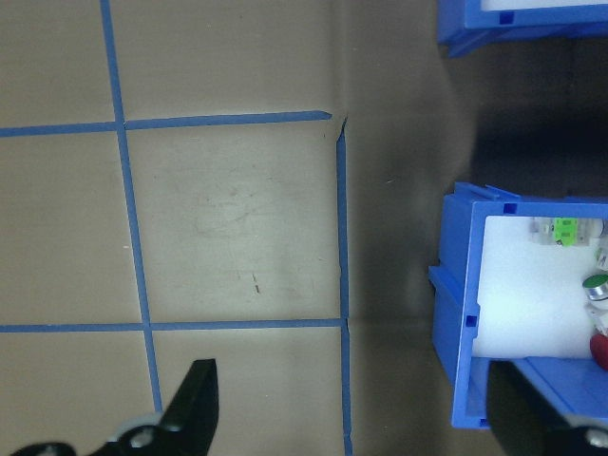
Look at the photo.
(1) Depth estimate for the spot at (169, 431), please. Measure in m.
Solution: 0.106 m
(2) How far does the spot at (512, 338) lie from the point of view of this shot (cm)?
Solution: 49.0 cm
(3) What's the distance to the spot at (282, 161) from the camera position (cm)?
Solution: 48.2 cm
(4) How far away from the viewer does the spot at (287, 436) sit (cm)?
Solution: 55.9 cm
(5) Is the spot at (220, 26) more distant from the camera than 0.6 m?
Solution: no
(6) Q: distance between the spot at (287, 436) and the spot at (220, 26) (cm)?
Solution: 49.0 cm
